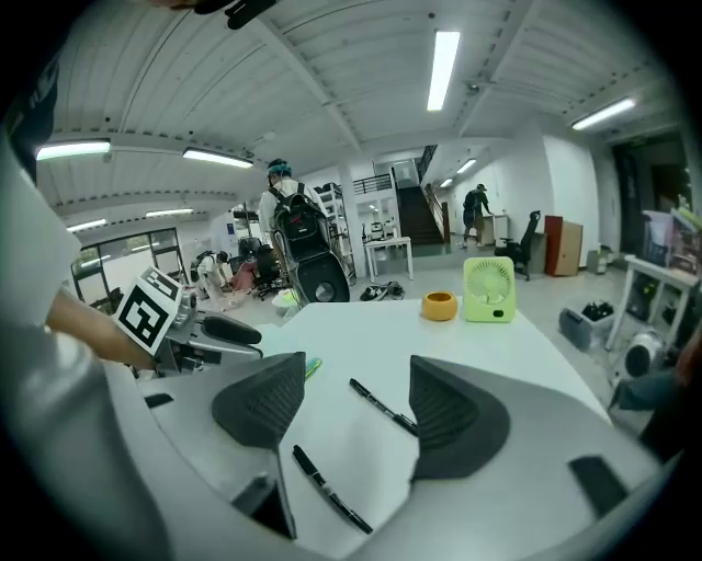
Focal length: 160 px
depth of pixel (219, 338)
(Unit: m)
Roughly 0.184 m
Give me the range from the camera to pixel (396, 310). (Unit: m)
Roughly 0.505 m
Less than 2 m between the lens and pixel (214, 181)? (yes/no)
No
Quick one: depth of pixel (502, 348)? (Unit: m)
Roughly 0.254 m
Camera-wise, pixel (478, 298) or pixel (271, 155), which is closer?
Pixel (478, 298)
Tell me how far into the scene pixel (377, 377) sits, measured from the camera. (Unit: m)
Roughly 0.277 m
Pixel (214, 181) to pixel (219, 338), how far? (Unit: m)
Roughly 4.548 m
